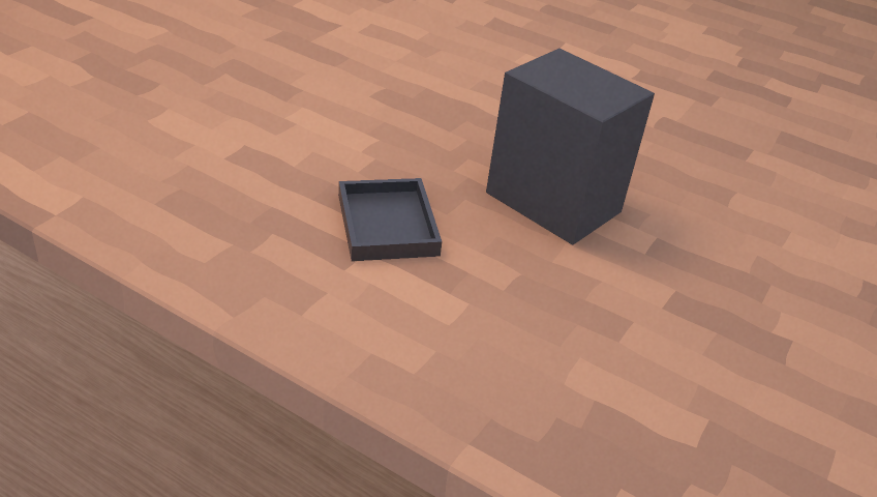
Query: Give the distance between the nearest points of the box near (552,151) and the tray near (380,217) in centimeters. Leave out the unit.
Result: 5
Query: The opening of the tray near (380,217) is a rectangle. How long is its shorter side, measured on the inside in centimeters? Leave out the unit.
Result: 5
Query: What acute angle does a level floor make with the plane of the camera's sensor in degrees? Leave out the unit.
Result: 51
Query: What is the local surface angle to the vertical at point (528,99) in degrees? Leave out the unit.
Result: 0
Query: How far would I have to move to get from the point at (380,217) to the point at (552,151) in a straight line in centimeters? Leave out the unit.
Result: 12
